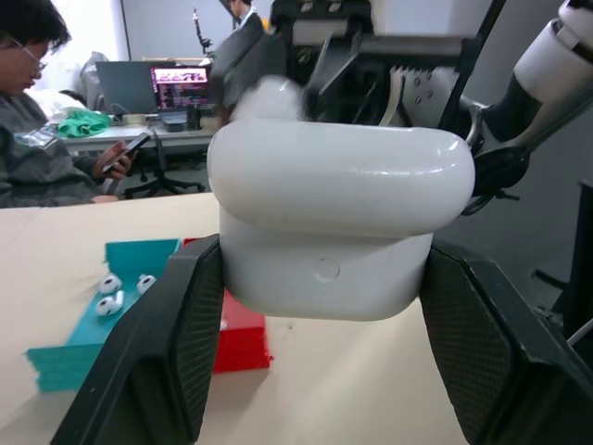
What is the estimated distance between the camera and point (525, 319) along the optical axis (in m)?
0.06

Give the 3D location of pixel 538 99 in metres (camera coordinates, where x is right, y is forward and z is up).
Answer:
(0.190, 0.281, 0.098)

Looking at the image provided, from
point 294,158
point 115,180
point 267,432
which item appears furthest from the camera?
point 115,180

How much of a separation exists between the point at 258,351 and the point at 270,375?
31 mm

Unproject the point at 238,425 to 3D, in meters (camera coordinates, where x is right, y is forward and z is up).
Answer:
(-0.036, 0.237, -0.130)

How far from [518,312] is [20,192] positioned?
1.03 m

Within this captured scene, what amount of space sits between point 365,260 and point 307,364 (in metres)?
0.23

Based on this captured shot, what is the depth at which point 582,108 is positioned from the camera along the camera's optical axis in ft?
0.92

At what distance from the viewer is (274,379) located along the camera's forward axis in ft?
0.89

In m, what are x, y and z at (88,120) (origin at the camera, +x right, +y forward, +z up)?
(-0.720, 1.272, 0.364)

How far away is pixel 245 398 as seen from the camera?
256mm

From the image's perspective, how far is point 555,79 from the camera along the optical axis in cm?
26.9

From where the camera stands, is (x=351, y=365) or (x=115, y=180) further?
(x=115, y=180)

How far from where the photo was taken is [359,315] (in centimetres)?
9.1

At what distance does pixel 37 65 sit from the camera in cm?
87.3

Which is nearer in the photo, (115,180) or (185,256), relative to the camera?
(185,256)

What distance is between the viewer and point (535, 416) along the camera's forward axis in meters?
0.06

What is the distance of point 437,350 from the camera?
0.08m

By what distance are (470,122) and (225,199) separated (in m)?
0.29

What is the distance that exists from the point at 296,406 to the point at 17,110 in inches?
39.03

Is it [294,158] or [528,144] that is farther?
[528,144]

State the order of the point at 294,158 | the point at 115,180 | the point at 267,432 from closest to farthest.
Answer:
the point at 294,158 → the point at 267,432 → the point at 115,180

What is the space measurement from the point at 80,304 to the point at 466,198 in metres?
0.39
